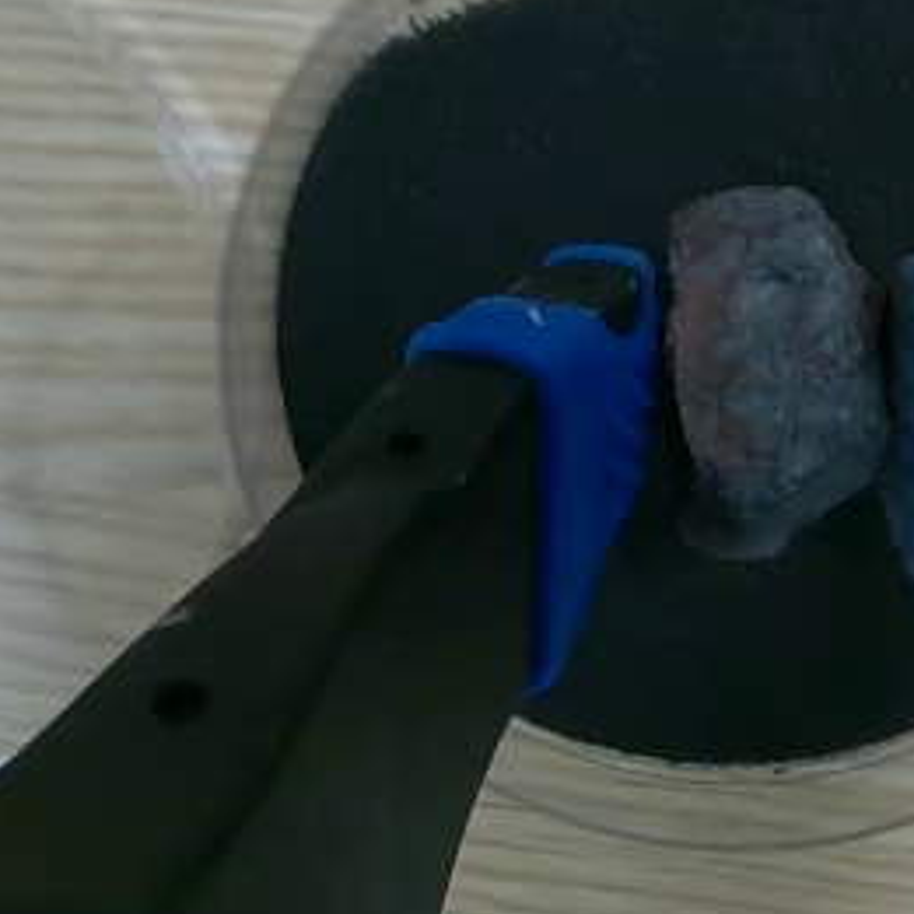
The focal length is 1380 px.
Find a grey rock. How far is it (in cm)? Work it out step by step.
Pixel: (772, 320)
Opposite edges: (675, 377), (881, 364)
Apparent span = sqrt((881 - 675)**2 + (377 - 364)**2) = 206 px
True span ~ 2.1 cm
Depth = focal length * true span / apparent span = 1380 * 2.1 / 206 = 14.1 cm
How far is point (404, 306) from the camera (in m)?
0.139
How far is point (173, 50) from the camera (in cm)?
13.8
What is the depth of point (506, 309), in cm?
12.5
